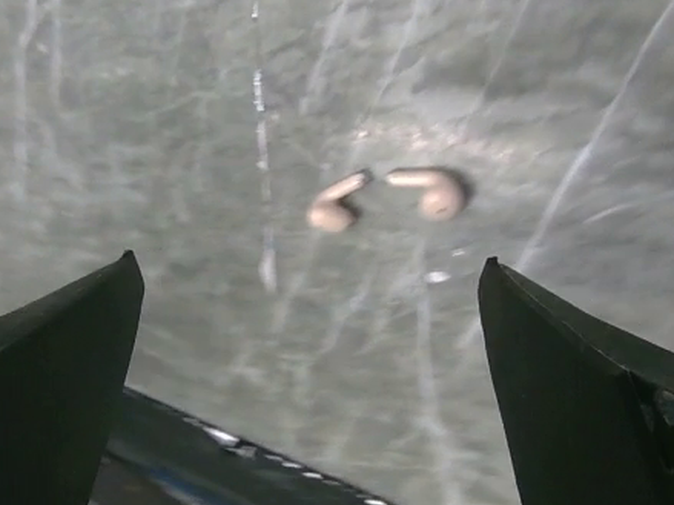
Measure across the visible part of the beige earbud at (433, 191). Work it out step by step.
Real span ≈ 2.6 cm
Edges: (408, 167), (456, 213)
Span in pixels = √((456 - 408)² + (213 - 167)²) = 66 px
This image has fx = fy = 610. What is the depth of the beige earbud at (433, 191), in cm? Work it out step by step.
Depth = focal length × real span / span in pixels = 610 × 2.6 / 66 = 24.0 cm
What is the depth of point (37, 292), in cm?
41.2
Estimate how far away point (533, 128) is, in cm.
21.0
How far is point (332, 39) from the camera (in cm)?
23.7
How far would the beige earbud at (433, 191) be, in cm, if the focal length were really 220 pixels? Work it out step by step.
Depth = focal length × real span / span in pixels = 220 × 2.6 / 66 = 8.7 cm
